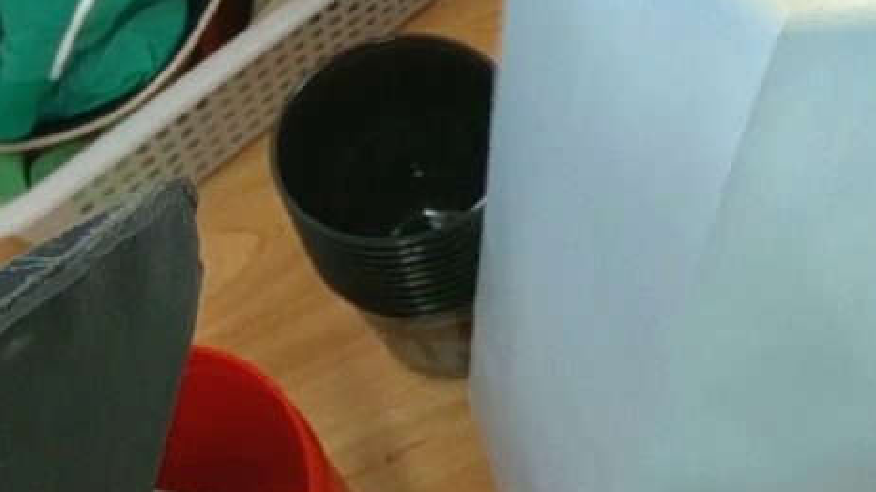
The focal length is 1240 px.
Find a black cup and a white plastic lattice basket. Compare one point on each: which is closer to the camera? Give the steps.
Black cup: pixel (384, 124), depth: about 48.2 cm
White plastic lattice basket: pixel (197, 124), depth: about 54.0 cm
Comparison: 48.2 < 54.0
Answer: black cup
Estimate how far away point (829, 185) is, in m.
0.266
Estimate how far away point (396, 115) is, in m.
0.480
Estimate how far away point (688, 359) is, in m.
0.298
